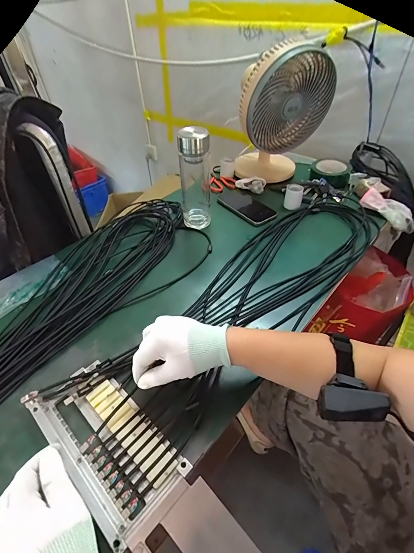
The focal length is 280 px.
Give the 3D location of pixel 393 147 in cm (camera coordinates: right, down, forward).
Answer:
(65.2, -45.2, 99.9)

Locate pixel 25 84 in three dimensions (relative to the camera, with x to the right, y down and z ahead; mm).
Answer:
(-530, -559, 830)

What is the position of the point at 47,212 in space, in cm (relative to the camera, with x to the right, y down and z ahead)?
(-34.2, -13.8, 61.1)

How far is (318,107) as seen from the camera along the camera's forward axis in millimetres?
737

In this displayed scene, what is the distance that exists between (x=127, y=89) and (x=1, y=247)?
56.53 inches

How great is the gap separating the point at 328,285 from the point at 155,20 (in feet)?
4.831

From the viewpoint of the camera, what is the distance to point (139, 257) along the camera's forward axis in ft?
1.942

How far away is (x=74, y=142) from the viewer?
2177mm

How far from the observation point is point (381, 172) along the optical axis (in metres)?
0.795

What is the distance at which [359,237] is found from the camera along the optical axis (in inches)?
23.60

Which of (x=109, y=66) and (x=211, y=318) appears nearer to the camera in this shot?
(x=211, y=318)

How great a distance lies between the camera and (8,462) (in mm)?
338

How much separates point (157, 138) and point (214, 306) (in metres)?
1.442

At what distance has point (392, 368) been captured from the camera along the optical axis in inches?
12.82

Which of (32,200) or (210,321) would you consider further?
(32,200)

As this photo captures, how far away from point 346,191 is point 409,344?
1.314ft

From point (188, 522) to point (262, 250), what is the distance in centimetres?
46.3

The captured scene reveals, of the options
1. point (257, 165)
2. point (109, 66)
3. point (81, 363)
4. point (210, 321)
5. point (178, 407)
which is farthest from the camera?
point (109, 66)

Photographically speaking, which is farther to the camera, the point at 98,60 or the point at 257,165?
the point at 98,60

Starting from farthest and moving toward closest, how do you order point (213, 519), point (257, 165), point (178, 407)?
1. point (257, 165)
2. point (178, 407)
3. point (213, 519)

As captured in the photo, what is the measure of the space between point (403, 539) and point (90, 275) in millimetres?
599

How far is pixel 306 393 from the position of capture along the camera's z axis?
36.0 centimetres

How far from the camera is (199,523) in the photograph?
29.5 centimetres
